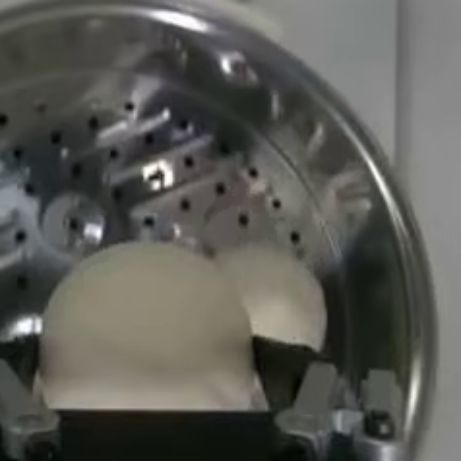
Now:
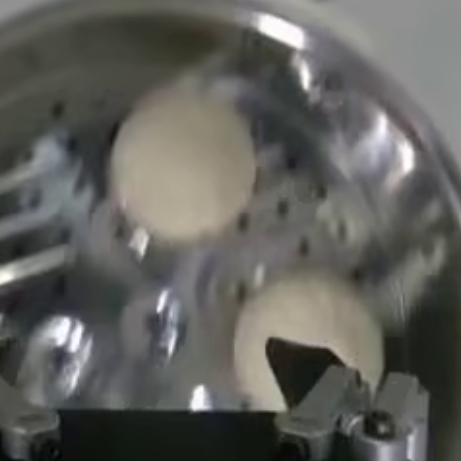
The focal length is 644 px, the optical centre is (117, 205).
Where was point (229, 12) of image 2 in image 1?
[150, 13]
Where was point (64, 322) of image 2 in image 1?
[30, 318]
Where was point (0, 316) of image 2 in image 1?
out of view
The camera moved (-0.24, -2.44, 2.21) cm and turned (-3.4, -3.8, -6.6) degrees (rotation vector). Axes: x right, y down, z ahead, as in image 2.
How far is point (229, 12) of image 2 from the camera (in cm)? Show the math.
In image 1: (150, 13)
Lens distortion: small
Without the rotation = (150, 13) rotated by (3.4, 3.8, 6.6) degrees = (219, -23)
Parallax in y = -23 − 12 = -35 px
Pixels from centre = -23 − 205 = -228 px
Depth = (focal length × move down − pixels from centre × move ahead) ÷ parallax = (644 × (-2.44) − (-228) × 2.21) ÷ (-35) = (-1571.36 − (-503.88)) ÷ (-35) = -1067.48 ÷ (-35) = 30.5 cm
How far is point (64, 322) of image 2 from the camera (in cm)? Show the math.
In image 1: (30, 318)
Lens distortion: small
Without the rotation = (30, 318) rotated by (3.4, 3.8, 6.6) degrees = (64, 270)
Parallax in y = 270 − 322 = -52 px
Pixels from centre = 270 − 205 = 65 px
Depth = (focal length × move down − pixels from centre × move ahead) ÷ parallax = (644 × (-2.44) − 65 × 2.21) ÷ (-52) = (-1571.36 − 143.65) ÷ (-52) = -1715.01 ÷ (-52) = 33.0 cm
